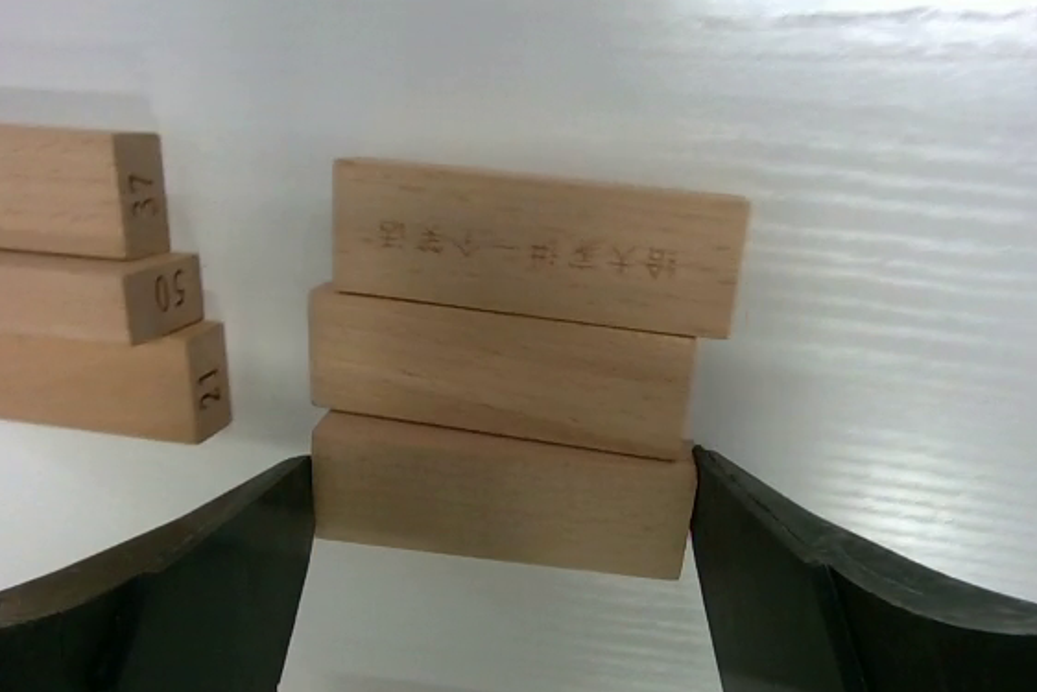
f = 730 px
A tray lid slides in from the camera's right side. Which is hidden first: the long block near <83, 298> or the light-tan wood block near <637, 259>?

the light-tan wood block

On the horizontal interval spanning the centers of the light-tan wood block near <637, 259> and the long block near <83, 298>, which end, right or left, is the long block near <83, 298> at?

left

